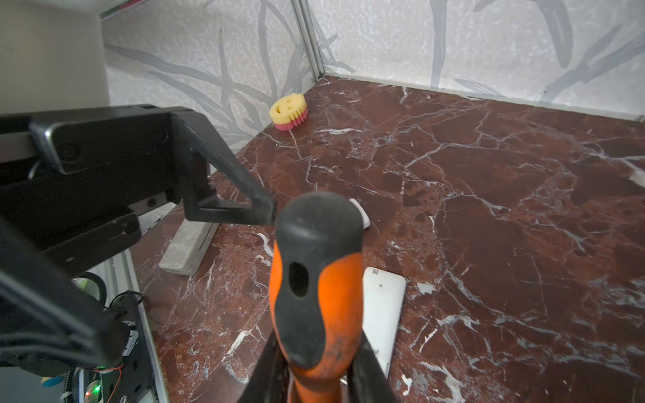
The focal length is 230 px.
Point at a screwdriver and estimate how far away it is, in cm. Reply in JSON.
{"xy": [328, 269], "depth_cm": 5.8}
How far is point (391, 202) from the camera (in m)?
0.378
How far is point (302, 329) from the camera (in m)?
0.064
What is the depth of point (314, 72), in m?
0.764
